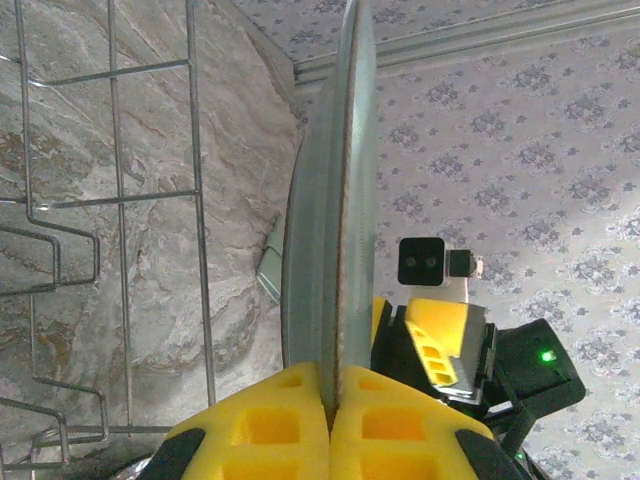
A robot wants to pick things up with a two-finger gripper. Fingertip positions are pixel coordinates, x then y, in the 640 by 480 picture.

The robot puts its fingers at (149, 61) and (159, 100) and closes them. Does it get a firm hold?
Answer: No

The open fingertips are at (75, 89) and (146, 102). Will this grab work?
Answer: No

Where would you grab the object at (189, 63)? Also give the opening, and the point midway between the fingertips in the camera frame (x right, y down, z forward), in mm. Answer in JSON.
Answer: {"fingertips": [[123, 65], [179, 77]], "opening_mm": 46, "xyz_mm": [-106, -104, 241]}

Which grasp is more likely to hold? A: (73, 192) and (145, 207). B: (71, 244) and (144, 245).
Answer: A

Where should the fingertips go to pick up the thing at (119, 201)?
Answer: [[88, 222], [134, 183]]

